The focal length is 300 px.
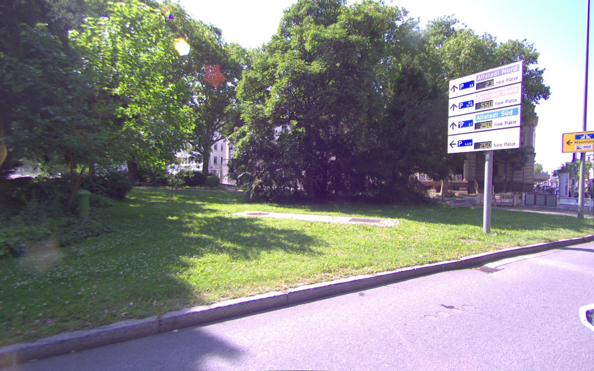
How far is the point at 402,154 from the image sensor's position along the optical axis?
1636 centimetres

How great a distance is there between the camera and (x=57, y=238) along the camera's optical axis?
216 inches

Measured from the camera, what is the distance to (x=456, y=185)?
44.8 metres

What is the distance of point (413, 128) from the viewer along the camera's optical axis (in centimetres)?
1563

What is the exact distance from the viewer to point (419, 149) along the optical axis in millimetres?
17717

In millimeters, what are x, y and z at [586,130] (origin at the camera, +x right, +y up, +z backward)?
(14349, 2734, -15217)

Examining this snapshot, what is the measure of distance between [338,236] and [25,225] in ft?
19.9

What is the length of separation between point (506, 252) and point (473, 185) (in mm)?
41238

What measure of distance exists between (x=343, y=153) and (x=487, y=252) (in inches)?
572

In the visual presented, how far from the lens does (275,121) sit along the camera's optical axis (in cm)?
1810

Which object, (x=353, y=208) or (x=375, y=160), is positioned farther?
(x=375, y=160)

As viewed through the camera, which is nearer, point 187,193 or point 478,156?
point 187,193

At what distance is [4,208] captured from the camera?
804 centimetres

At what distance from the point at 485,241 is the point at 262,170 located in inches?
428

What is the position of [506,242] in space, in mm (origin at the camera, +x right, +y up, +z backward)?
(5313, -1350, -7811)

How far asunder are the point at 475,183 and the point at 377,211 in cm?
3783

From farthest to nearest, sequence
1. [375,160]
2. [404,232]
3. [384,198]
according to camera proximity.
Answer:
[384,198], [375,160], [404,232]

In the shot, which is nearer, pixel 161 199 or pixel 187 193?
pixel 161 199

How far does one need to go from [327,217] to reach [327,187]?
39.5 feet

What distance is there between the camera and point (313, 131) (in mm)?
17832

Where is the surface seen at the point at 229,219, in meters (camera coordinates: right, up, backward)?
(-2.03, -0.90, -8.87)

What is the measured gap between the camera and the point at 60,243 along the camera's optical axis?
5.52 meters

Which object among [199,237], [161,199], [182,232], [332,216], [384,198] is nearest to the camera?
[199,237]
